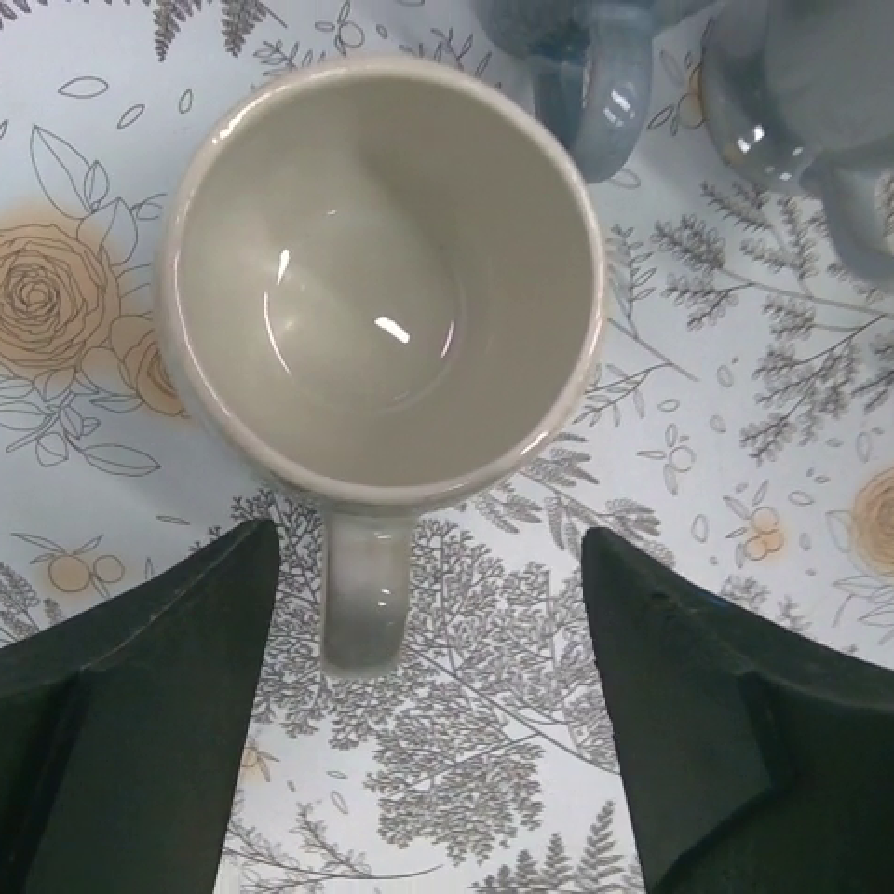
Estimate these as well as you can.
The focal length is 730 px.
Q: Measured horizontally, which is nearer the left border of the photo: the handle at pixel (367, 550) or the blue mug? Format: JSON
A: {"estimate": "the handle"}
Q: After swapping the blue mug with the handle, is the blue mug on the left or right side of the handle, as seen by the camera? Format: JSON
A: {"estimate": "left"}
